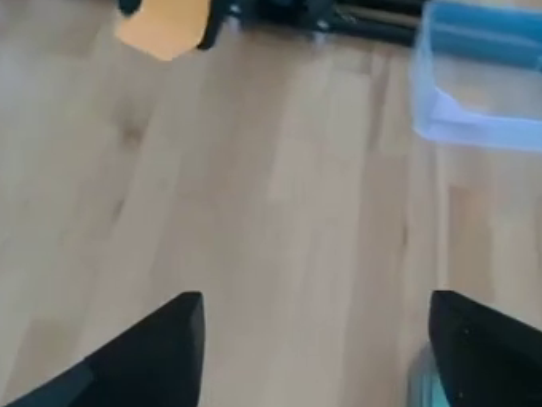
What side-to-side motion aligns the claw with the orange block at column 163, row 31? Left: 6 cm
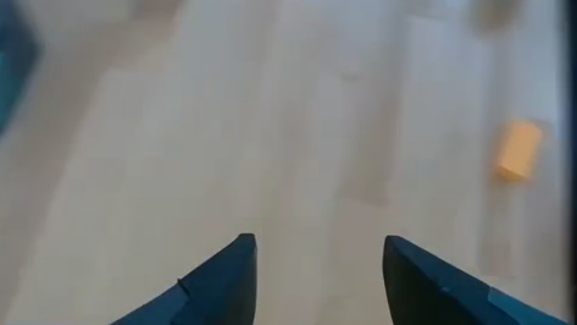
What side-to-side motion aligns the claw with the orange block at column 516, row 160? Right: 22 cm
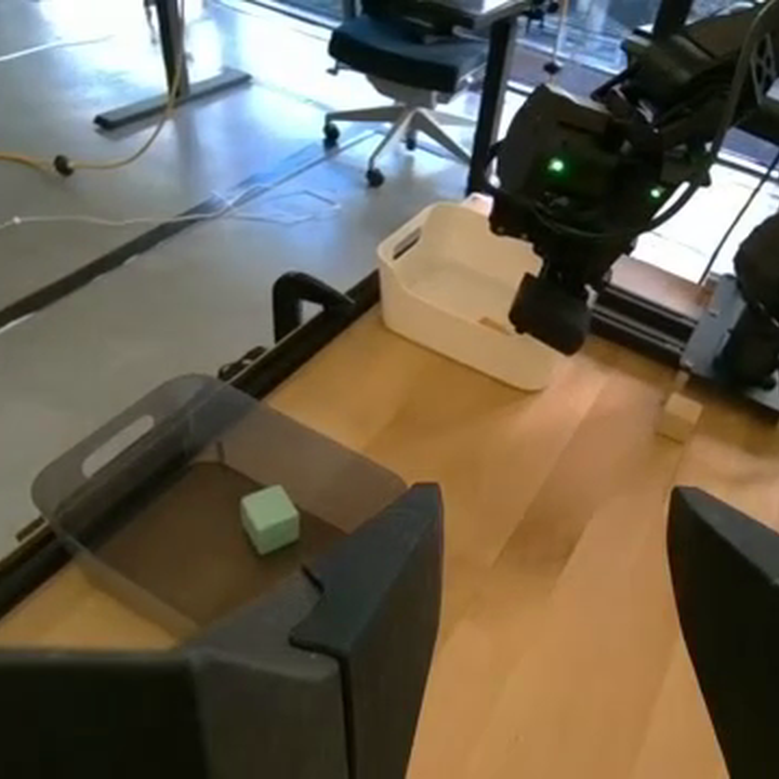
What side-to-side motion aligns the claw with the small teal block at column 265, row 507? Left: 17 cm
